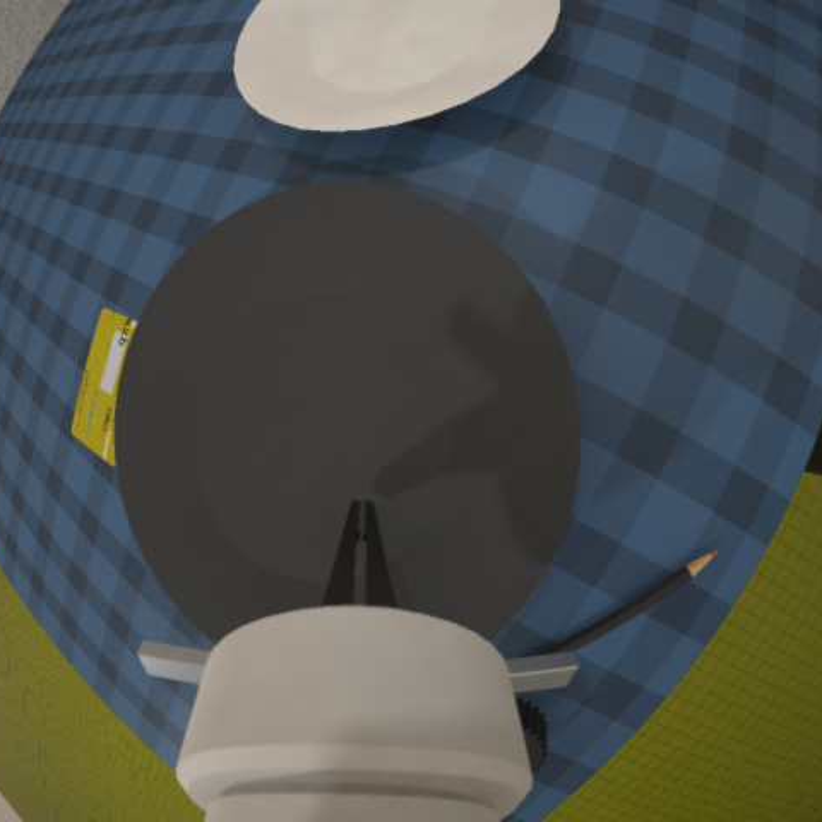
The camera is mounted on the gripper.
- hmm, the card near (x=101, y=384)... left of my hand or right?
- left
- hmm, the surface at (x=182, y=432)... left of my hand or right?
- left
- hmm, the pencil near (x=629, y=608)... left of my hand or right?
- right
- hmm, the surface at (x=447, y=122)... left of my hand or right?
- right
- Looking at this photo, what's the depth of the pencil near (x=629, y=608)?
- 14.3 centimetres
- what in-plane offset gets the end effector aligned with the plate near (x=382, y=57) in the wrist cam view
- right 0.9 centimetres / up 19.5 centimetres
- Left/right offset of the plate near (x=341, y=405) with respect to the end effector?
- left 0.9 centimetres
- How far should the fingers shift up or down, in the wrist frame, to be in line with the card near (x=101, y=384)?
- up 1.9 centimetres
